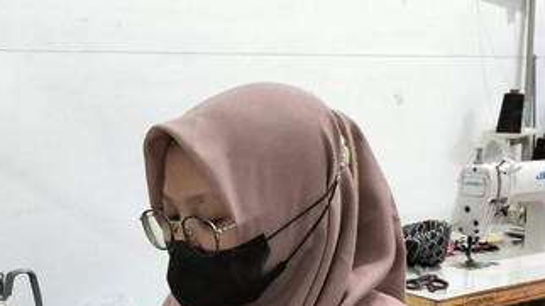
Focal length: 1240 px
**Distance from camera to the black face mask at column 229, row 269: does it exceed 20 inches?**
Yes.

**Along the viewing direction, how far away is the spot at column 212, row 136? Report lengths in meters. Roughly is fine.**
1.07 meters.

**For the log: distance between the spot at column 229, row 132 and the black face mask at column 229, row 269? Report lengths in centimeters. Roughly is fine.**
Straight line: 12 centimeters.

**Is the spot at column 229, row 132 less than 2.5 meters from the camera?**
Yes.

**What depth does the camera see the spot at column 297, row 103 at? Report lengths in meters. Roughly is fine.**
It's about 1.09 meters away.

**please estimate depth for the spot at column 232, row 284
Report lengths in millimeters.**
Estimated at 1100 millimeters.

